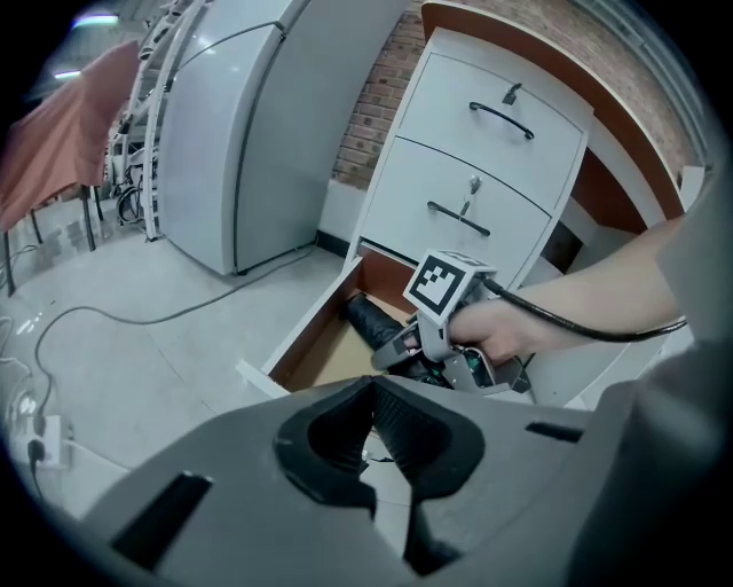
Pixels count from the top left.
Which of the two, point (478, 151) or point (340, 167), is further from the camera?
point (340, 167)
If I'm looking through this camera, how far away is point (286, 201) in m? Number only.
0.551
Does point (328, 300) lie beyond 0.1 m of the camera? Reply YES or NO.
YES
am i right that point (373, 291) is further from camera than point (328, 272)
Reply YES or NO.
NO
